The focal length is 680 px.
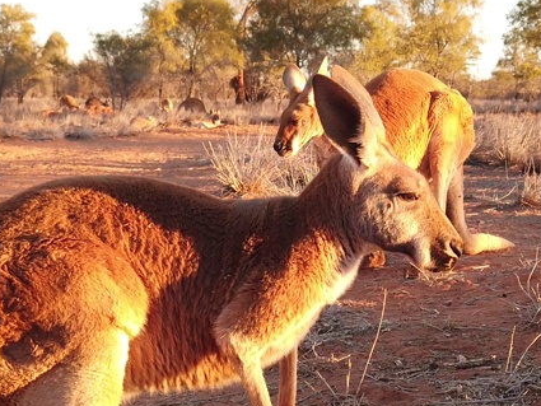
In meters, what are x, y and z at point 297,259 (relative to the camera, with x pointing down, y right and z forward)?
(0.26, 0.13, 3.22)

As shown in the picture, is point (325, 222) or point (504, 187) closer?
point (325, 222)

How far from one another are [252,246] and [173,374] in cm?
70

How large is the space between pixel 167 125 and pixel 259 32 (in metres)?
12.2

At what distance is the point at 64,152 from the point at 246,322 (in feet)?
56.5

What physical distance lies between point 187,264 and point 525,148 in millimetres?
11774

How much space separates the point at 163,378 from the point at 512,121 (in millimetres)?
13345

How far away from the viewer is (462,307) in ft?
18.2

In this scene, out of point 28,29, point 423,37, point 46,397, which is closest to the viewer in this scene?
point 46,397

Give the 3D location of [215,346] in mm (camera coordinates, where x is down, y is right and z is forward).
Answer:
(671, -254, 3203)

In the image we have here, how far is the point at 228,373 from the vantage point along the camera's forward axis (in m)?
3.25

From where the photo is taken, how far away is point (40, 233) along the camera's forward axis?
297 centimetres

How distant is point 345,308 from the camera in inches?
228

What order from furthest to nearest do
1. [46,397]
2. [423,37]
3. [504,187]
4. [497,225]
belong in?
[423,37] → [504,187] → [497,225] → [46,397]

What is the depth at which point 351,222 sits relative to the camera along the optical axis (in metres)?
3.28

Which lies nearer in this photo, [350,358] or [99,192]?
[99,192]

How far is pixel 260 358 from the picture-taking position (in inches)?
124

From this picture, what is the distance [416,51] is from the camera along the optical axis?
34.1 m

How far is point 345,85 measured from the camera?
3.41m

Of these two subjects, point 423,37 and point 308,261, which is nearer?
point 308,261

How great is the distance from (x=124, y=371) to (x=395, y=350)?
7.97ft

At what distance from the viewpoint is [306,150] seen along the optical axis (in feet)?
43.3

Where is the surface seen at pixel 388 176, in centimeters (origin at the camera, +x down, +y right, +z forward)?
(-13, 58, 329)
